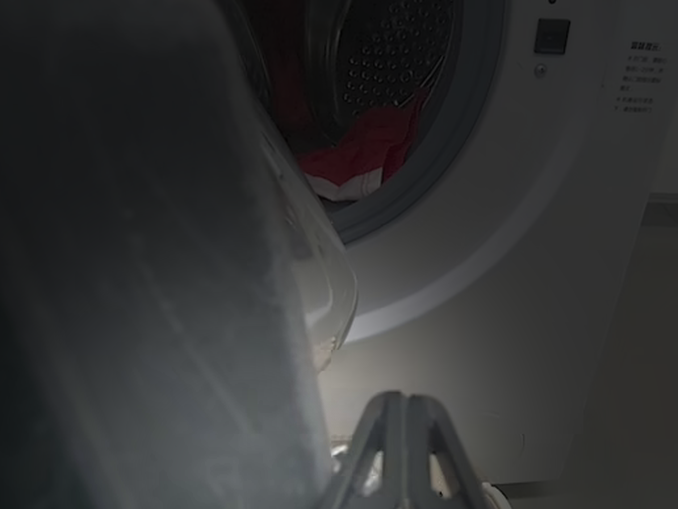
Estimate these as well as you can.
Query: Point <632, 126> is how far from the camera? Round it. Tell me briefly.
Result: The range from the camera to point <632, 126> is 44 cm.
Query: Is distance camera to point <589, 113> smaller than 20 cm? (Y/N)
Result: N.
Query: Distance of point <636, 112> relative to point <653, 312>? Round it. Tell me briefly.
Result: The direct distance between point <653, 312> and point <636, 112> works out to 65 cm.
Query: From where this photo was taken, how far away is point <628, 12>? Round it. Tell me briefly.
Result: The range from the camera to point <628, 12> is 40 cm.
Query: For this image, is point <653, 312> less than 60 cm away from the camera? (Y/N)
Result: N.
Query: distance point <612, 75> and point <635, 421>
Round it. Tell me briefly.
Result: The distance of point <612, 75> from point <635, 421> is about 52 cm.
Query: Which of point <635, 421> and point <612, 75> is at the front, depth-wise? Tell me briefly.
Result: The nearer to the camera, of point <635, 421> and point <612, 75>, is point <612, 75>.
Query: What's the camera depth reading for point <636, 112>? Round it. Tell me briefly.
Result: The distance from the camera to point <636, 112> is 43 cm.
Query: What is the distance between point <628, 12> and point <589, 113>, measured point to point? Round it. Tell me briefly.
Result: Measured in 3D, the distance from point <628, 12> to point <589, 113> is 7 cm.
